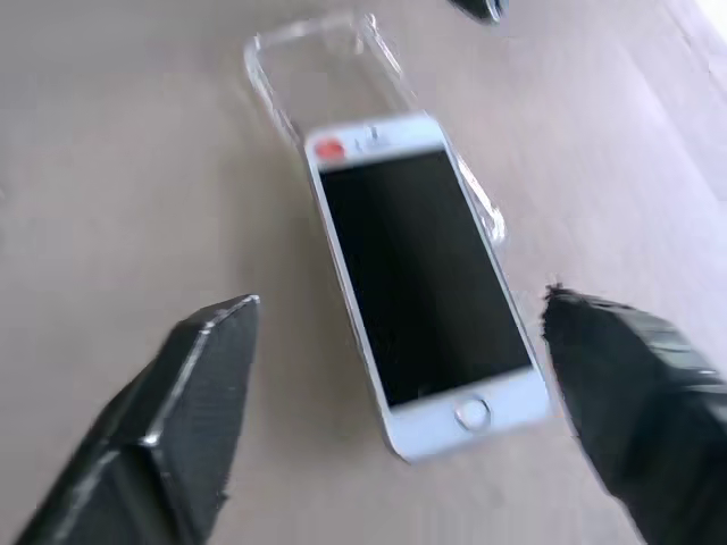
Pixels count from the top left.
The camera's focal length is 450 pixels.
which is deeper the spot at (427, 60) or the spot at (192, 383)
the spot at (427, 60)
dist the spot at (385, 455) to the case at (324, 68)?
approximately 0.159m
Tell me which of the spot at (356, 410) and the case at (324, 68) is more distant from the lens.
the case at (324, 68)
The spot at (197, 354) — depth?
approximately 0.071m
Camera-to-spot at (186, 437) range?
approximately 0.065m
Do you think the spot at (550, 224) or the spot at (385, 455) is closer to the camera?
the spot at (385, 455)
Distance, the spot at (356, 410) to the spot at (427, 60)?
approximately 0.157m
